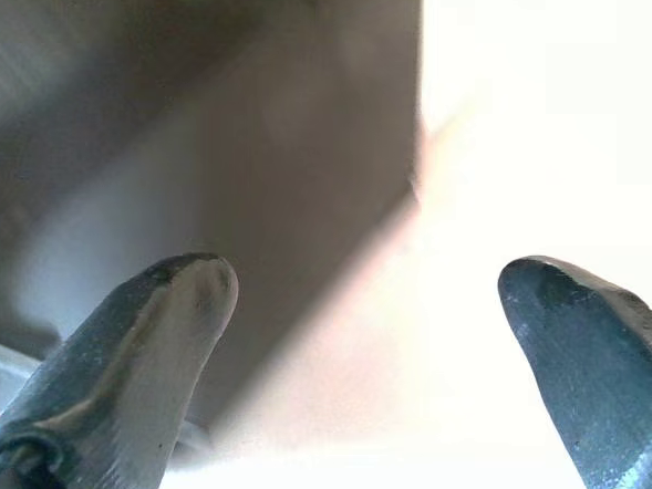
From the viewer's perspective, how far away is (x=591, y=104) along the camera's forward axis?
83.2 cm

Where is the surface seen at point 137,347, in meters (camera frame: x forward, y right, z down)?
(0.064, -0.027, 0.015)

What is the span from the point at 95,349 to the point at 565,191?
85.6 cm

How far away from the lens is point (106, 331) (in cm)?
6.4

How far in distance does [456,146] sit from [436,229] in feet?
0.598

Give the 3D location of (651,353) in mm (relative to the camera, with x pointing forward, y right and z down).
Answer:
(61, 45, 15)

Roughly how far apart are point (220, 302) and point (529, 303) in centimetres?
6.5

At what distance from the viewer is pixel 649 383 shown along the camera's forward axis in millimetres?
60

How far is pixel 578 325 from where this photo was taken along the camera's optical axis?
7.3 centimetres

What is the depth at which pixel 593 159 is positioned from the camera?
31.14 inches

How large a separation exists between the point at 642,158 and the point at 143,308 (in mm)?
940

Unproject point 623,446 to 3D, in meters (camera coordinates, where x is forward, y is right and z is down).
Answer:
(0.064, 0.043, 0.029)

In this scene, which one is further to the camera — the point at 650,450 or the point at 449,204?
the point at 449,204

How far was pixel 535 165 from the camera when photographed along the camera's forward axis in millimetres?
799

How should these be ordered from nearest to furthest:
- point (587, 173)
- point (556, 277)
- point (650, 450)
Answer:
1. point (650, 450)
2. point (556, 277)
3. point (587, 173)

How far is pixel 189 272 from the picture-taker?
0.265 feet

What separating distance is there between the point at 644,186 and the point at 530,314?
33.62 inches

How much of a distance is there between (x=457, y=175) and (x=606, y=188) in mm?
258

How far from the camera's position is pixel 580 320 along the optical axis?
73 millimetres

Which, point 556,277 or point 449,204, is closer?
point 556,277

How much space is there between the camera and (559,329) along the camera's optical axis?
79 millimetres

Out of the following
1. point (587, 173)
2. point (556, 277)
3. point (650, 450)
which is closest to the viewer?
point (650, 450)

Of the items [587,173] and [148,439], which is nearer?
[148,439]
